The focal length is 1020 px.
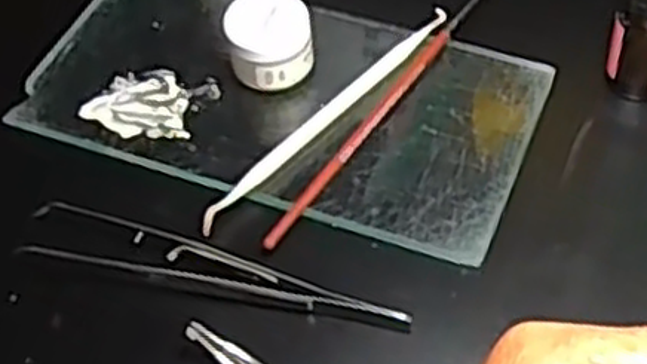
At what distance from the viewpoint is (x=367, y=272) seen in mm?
358

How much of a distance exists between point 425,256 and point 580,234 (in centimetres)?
5.8

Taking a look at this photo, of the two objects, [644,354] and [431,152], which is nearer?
[644,354]

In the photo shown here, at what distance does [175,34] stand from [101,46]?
1.23 inches

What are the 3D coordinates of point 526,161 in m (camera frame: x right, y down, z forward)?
(0.077, -0.008, 0.384)

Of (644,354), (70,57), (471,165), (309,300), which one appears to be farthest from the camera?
(70,57)

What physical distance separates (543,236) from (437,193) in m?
0.04

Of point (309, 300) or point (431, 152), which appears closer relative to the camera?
point (309, 300)

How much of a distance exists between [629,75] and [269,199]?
0.15 m

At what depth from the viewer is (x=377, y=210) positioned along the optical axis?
14.71 inches

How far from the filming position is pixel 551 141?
1.279 ft

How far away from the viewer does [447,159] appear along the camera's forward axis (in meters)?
0.39

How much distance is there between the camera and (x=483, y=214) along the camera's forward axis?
370 millimetres

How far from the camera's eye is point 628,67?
0.40 metres

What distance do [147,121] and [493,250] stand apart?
0.14m

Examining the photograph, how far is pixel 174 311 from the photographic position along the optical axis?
34.8 cm

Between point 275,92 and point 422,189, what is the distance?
0.243 feet

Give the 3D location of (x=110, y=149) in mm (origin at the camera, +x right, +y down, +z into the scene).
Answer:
(-82, -13, 401)

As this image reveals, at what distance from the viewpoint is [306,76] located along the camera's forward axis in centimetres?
41.0

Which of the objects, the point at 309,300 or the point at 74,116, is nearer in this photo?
the point at 309,300

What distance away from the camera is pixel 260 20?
39.3 cm

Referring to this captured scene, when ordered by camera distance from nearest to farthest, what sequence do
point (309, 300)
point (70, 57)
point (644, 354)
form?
point (644, 354), point (309, 300), point (70, 57)

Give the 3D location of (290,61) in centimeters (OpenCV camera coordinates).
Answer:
(-1.3, -4.7, 40.1)
